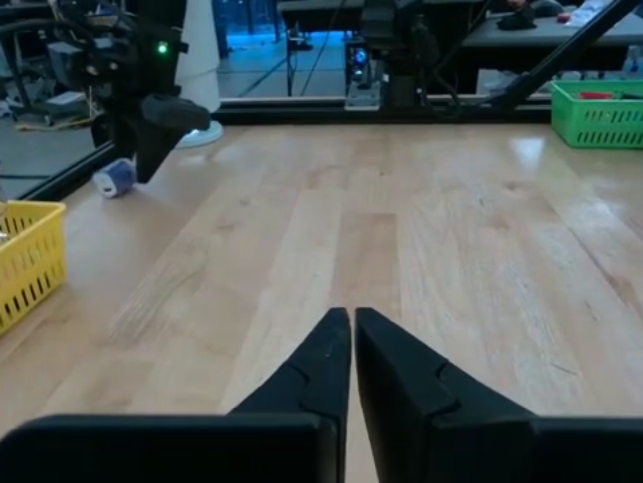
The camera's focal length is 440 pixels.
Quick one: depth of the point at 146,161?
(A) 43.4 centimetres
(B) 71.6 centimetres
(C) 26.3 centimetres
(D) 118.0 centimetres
A
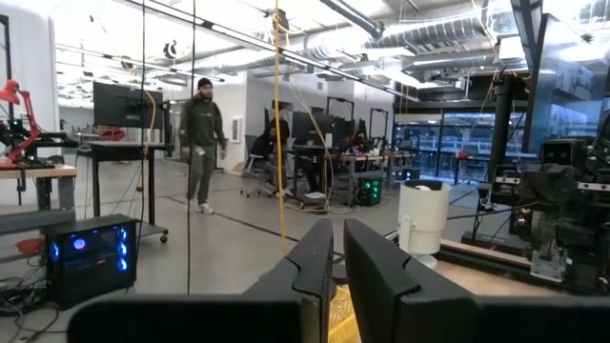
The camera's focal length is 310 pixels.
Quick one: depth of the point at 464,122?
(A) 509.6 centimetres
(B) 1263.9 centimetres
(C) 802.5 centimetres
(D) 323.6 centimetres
A
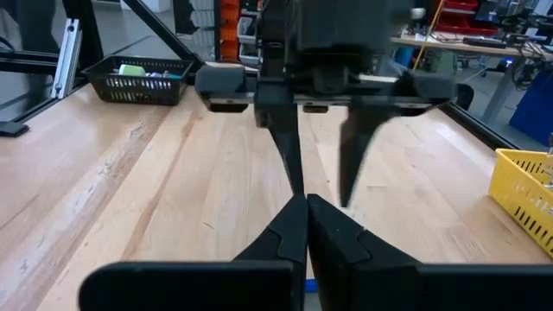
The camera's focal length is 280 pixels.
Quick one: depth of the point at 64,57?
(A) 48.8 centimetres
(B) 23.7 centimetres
A
